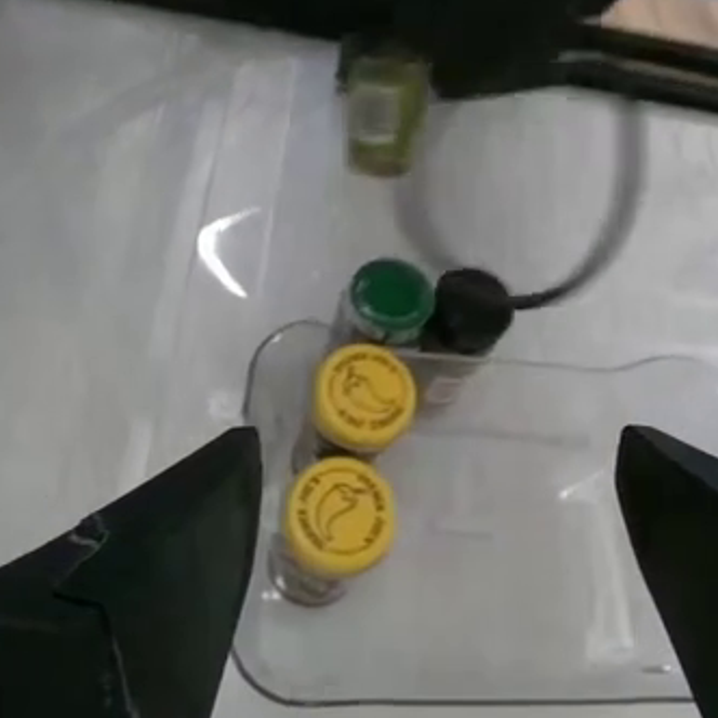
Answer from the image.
- Could you work out the distance between the tray at pixel column 502, row 615 and the green-lidded jar at pixel column 386, row 297?
a. 16.7in b. 7.7in
- b
- From this photo, how wide is the yellow lid at pixel column 338, row 513?
a. 1.9in b. 2.7in
- a
- Give your best guess for how wide the green-lidded jar at pixel column 386, row 297 is.
a. 1.9in b. 3.4in
- a
- whats closer to the camera the green-lidded jar at pixel column 386, row 297 or the yellow lid at pixel column 338, row 513
a. the green-lidded jar b. the yellow lid
- b
- Camera distance of the tray at pixel column 502, row 615?
a. 61.6in b. 31.3in c. 15.9in d. 121.2in
- c
